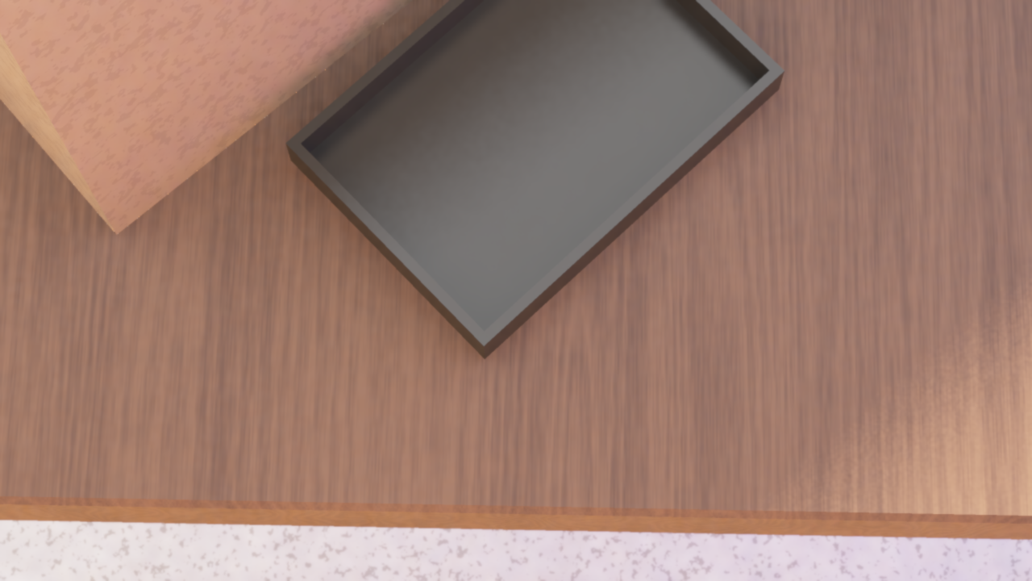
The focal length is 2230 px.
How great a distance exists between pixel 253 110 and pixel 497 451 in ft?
0.41

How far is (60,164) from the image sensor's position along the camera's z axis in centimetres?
65.0

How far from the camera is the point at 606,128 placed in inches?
26.12

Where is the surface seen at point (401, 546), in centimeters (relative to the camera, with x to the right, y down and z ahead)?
(-6.8, 15.3, 132.8)

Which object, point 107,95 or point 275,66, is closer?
point 107,95

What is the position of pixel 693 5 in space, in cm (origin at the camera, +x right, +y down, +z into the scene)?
(5.3, -8.5, 66.6)

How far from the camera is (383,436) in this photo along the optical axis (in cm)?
64.1

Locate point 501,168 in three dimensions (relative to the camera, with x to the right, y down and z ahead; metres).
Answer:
(-0.004, -0.036, 0.660)

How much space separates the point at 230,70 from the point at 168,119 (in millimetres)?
22

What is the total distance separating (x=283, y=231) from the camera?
25.90 inches

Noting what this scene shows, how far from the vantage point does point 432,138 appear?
0.66 meters

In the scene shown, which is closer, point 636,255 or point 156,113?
point 156,113

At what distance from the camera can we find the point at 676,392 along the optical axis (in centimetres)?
64.4

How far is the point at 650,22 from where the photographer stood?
673 millimetres

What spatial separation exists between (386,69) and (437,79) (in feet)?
0.06

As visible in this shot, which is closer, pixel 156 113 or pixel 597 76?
pixel 156 113

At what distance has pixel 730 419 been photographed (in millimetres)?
642

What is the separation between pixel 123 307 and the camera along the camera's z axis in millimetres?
652

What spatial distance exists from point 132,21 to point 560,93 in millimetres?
156

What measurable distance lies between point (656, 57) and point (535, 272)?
0.08m
